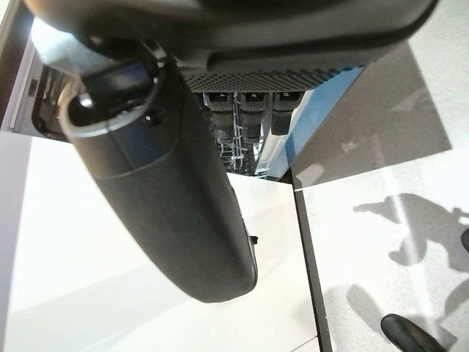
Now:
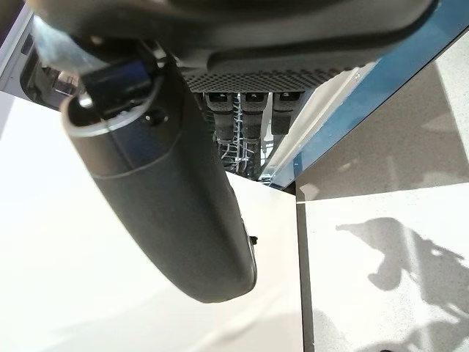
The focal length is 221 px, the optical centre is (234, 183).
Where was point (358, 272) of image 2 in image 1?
[358, 247]
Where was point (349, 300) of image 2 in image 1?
[353, 273]
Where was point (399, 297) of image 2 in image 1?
[397, 265]
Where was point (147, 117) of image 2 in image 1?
on the gripper
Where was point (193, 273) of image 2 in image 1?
on the gripper
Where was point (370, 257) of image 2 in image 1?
[367, 232]
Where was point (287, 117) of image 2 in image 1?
on the gripper
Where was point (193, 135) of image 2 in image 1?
on the gripper
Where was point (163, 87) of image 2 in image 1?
on the gripper
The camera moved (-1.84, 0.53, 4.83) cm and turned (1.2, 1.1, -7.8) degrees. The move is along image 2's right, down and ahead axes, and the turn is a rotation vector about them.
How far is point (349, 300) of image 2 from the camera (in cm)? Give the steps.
Match in image 1: (353, 273)
Lens distortion: small
Corrected for the turn = (353, 273) rotated by (-1.2, -1.1, 7.8) degrees = (335, 293)
Parallax in x = 335 - 349 = -14 px
Pixels from centre = 335 - 234 = 101 px
Depth = (focal length · move right - pixels from centre · move ahead) / parallax = (221 · (-1.84) - 101 · 4.83) / (-14) = (-406.64 - 487.83) / (-14) = -894.47 / (-14) = 63.9 cm
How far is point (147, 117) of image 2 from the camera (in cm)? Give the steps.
Match in image 1: it moves with the camera, so can't triangulate
Depth ≈ 4.7 cm
